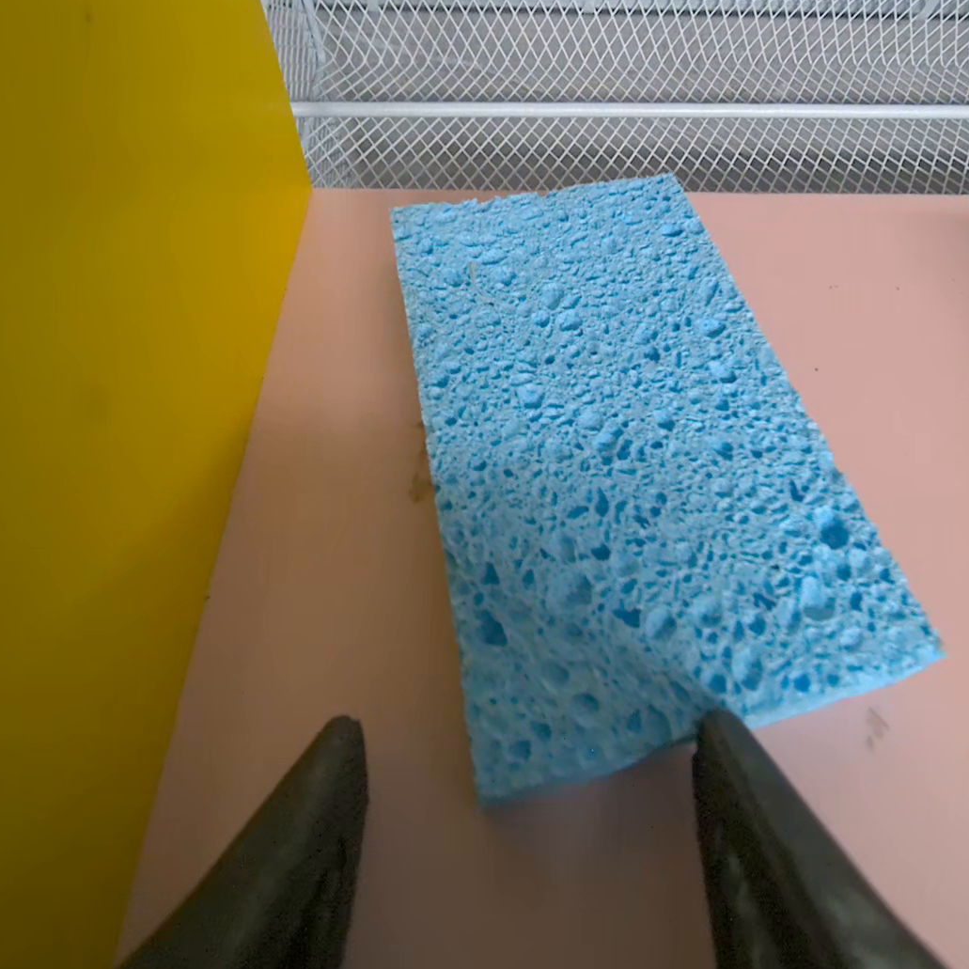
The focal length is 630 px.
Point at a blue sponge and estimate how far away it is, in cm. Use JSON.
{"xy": [675, 572], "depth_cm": 10.3}
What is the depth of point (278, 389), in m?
0.14
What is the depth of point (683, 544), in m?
0.11
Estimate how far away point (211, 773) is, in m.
0.10
